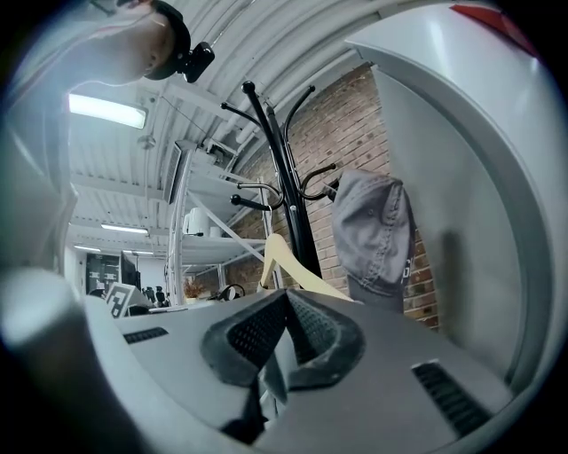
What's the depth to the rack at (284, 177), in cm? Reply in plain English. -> The rack at (284, 177) is at a depth of 29.6 centimetres.
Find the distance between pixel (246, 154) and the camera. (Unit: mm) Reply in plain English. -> From the lens, pixel (246, 154) is about 1499 millimetres away.
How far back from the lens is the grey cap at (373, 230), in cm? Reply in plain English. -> The camera is separated from the grey cap at (373, 230) by 15.9 centimetres.
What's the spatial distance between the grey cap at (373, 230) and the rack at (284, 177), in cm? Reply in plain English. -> Taking depth into account, the grey cap at (373, 230) and the rack at (284, 177) are 21.5 centimetres apart.
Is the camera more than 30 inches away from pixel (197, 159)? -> Yes.
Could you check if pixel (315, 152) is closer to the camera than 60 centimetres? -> No.
